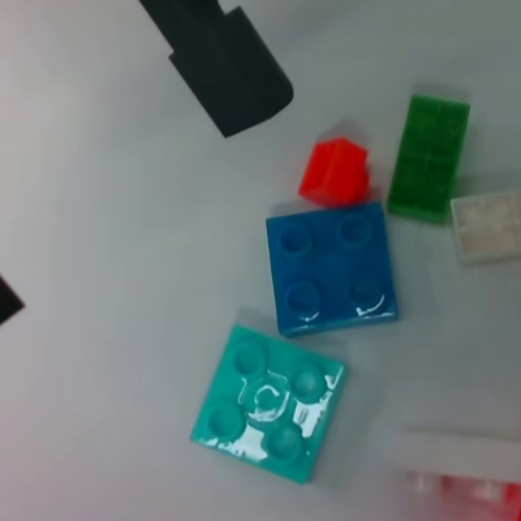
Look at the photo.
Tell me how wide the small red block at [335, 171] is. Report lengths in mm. 18
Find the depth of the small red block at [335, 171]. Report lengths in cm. 20.6
